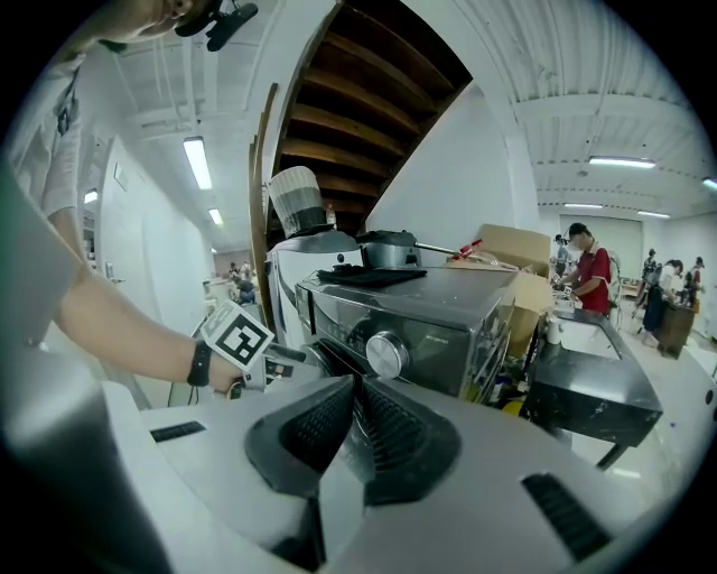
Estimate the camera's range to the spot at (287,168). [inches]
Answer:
Approximately 47.8 inches.
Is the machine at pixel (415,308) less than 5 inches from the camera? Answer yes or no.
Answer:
no
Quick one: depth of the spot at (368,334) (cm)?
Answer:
26.8 centimeters, roughly.
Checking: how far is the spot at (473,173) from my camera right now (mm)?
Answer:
Close to 1130 millimeters.
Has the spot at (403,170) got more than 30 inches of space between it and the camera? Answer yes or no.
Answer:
yes
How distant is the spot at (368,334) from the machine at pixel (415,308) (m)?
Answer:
The distance is about 0.089 meters.
